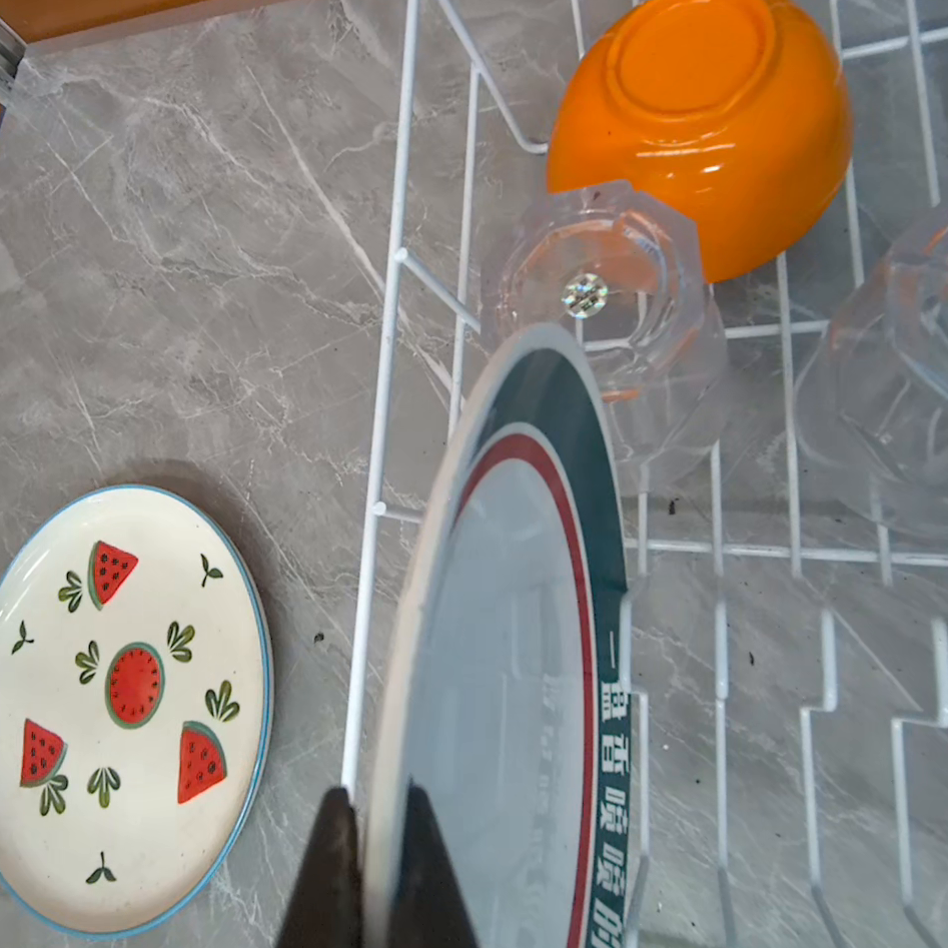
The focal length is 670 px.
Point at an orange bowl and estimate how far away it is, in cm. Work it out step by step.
Pixel: (710, 111)
Endpoints: (590, 49), (836, 190)
Size in pixels = sqrt((836 - 590)^2 + (190 - 49)^2) = 284 px
Physical size: about 10.3 cm
Distance = focal length * physical size / size in pixels = 670 * 10.3 / 284 = 24.3 cm
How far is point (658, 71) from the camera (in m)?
0.24
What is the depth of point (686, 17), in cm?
24.3
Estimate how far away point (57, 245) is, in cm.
48.5
